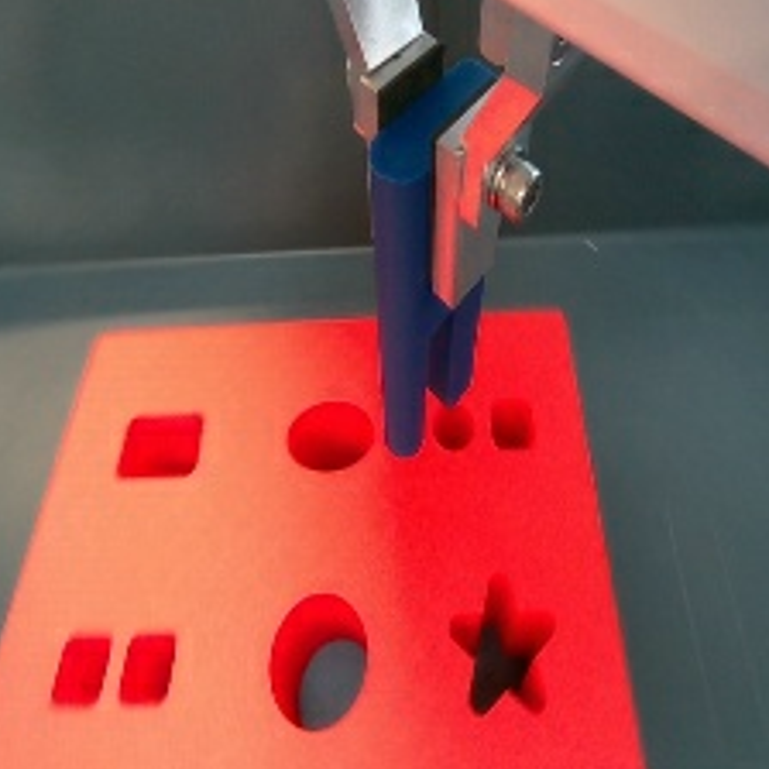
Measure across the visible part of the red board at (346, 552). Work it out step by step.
Physical span ≈ 22.7 cm
Edge pixels: (29, 552), (605, 552)
Span in pixels = 605 - 29 = 576 px
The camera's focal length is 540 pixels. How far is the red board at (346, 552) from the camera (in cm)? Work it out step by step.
Distance = focal length · physical span / span in pixels = 540 · 22.7 / 576 = 21.3 cm
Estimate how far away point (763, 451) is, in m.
0.272
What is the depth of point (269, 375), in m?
0.247
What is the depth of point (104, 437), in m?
0.236
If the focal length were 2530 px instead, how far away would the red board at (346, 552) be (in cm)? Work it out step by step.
Distance = focal length · physical span / span in pixels = 2530 · 22.7 / 576 = 99.7 cm
